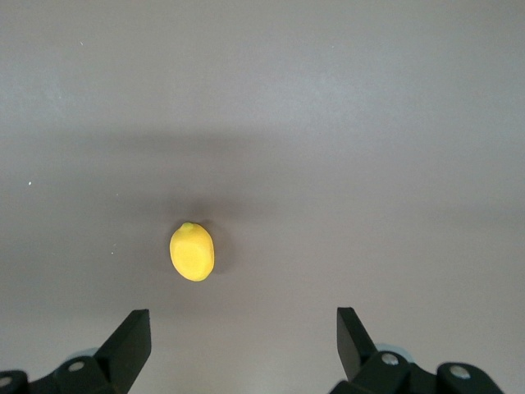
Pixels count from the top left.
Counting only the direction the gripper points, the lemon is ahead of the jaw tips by 11.2 inches.
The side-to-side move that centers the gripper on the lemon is 3.5 inches to the left.
